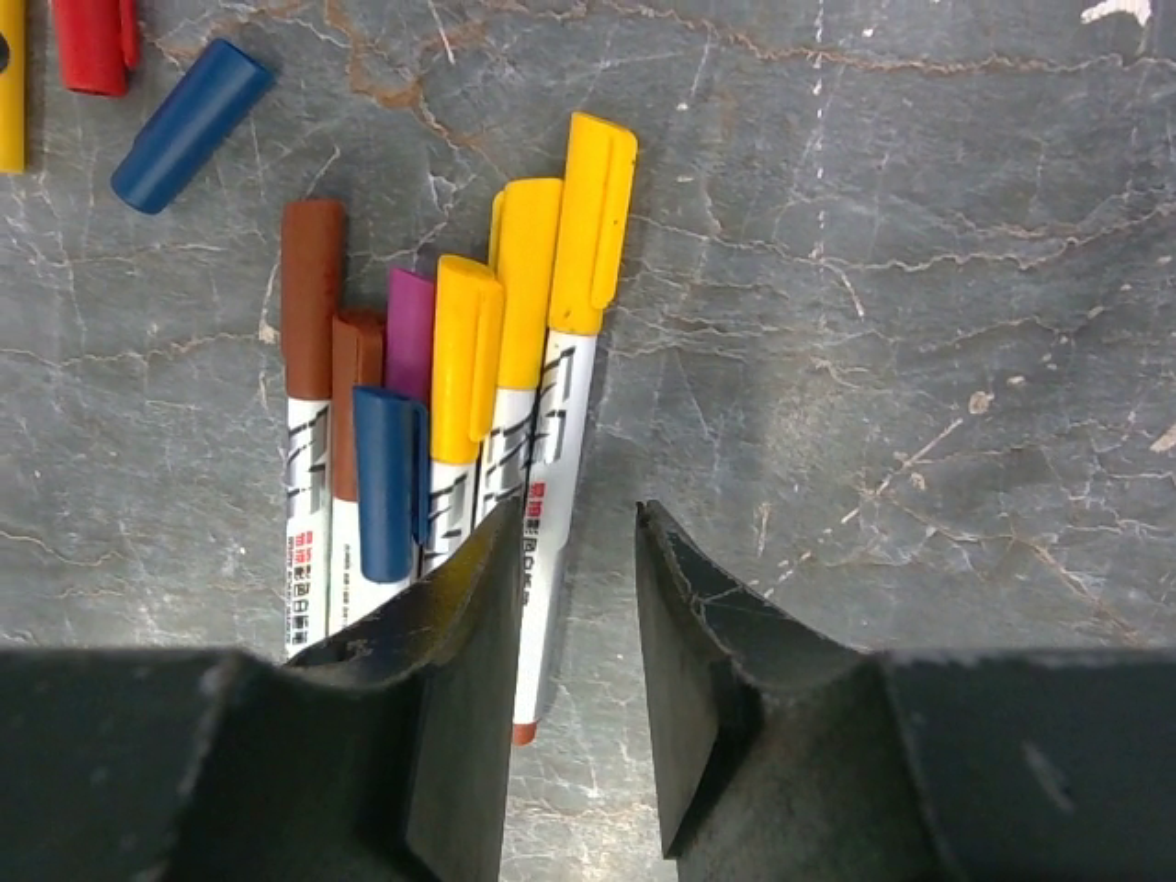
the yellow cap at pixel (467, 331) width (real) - 0.5 in
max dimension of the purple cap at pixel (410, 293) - 1.0 in
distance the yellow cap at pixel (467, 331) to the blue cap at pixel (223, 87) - 2.7 in
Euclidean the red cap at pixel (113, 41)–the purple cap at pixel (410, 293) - 3.2 in
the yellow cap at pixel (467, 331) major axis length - 1.6 in
